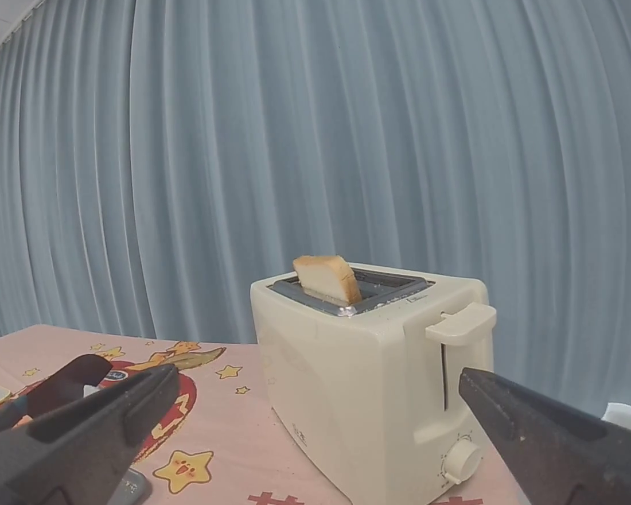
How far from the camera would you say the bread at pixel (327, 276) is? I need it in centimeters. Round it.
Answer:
About 23 centimeters
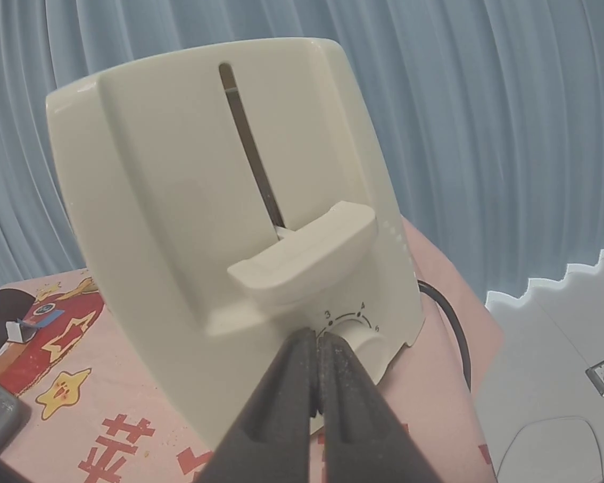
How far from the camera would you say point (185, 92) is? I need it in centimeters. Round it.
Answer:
About 7 centimeters
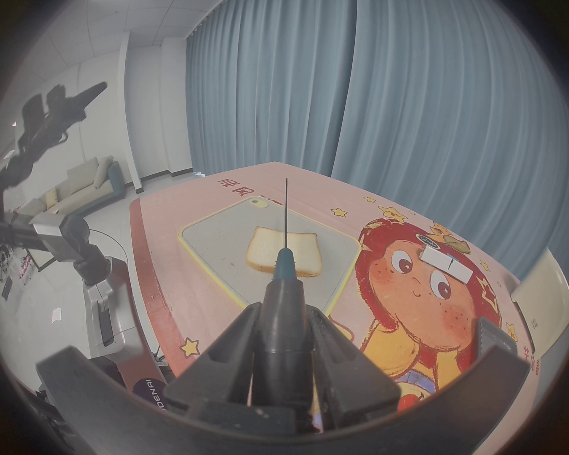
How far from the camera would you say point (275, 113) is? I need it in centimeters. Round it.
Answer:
About 112 centimeters
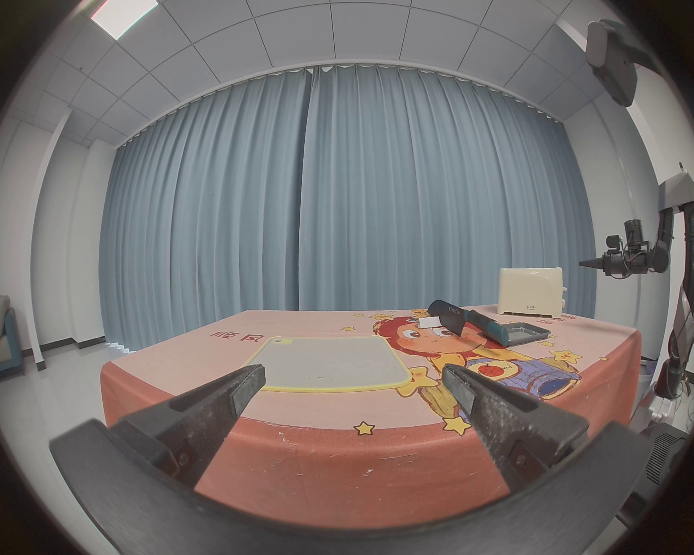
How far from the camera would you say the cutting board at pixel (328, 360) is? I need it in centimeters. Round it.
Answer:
About 30 centimeters
